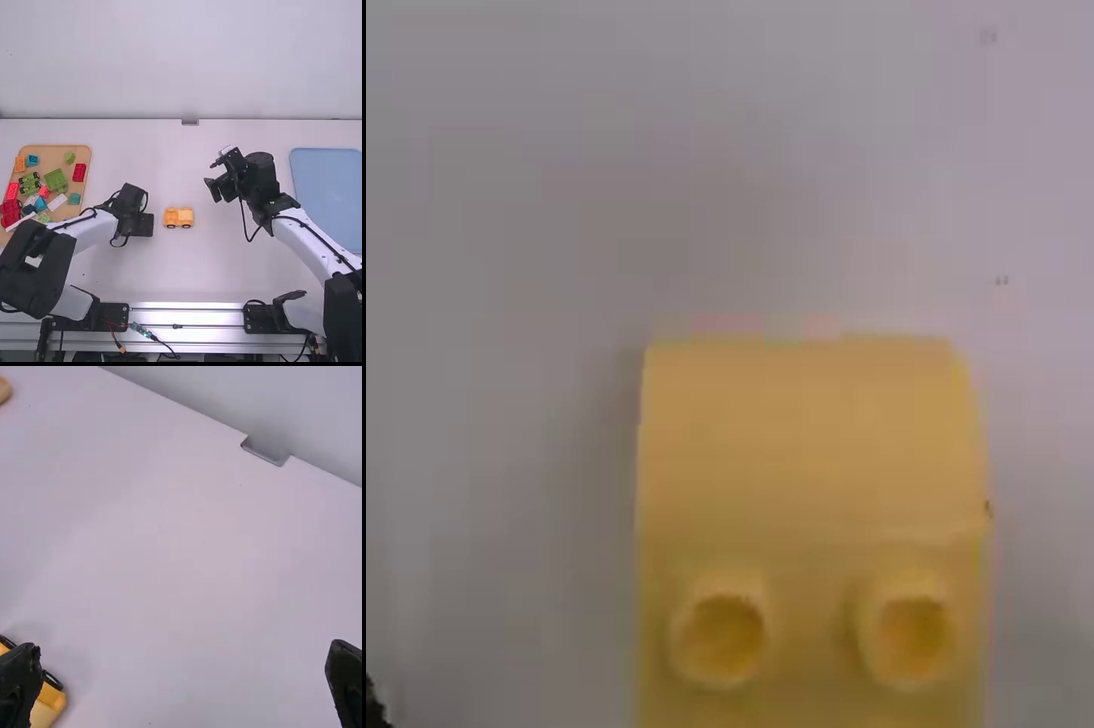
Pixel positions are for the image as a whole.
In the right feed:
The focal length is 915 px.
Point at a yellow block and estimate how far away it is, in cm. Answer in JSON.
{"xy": [810, 598], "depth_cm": 7.2}
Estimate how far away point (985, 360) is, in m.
0.099
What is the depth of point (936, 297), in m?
0.097
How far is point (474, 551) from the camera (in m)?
0.098
